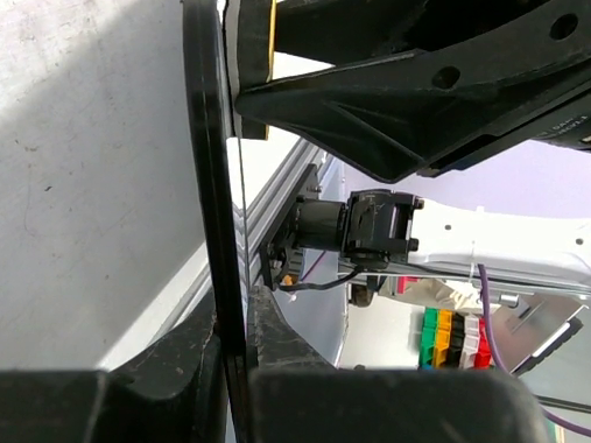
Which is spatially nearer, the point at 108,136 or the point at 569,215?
the point at 108,136

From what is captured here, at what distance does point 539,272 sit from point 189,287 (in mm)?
358

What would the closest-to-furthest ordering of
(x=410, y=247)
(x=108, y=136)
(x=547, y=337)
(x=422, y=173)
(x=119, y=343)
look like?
(x=422, y=173) < (x=108, y=136) < (x=119, y=343) < (x=410, y=247) < (x=547, y=337)

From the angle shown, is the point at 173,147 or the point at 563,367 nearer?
the point at 173,147

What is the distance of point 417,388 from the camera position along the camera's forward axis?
3.3 centimetres

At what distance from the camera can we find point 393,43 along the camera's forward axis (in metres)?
0.205

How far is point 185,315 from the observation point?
0.349 m

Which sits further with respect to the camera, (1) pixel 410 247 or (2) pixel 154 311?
(1) pixel 410 247

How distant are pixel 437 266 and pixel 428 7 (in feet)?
1.226

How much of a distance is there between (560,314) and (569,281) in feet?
1.378

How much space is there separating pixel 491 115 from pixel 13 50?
0.190 m

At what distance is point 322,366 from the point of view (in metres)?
0.078

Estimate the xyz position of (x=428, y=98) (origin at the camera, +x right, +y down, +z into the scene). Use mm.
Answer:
(46, -43, 165)

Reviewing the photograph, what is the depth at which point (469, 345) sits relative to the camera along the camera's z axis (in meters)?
2.757

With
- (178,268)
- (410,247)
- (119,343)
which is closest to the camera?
(119,343)

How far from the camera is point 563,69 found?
0.140m

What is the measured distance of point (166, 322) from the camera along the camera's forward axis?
32.2 cm

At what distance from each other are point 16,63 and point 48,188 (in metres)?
0.056

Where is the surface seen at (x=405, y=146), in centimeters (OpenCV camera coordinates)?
(4.5, -3.1, 19.3)

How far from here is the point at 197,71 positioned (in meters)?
0.076

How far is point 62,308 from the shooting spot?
0.733 ft

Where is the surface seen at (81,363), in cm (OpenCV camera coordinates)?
(-11.8, 7.8, 23.9)

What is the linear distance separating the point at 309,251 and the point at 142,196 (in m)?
0.425
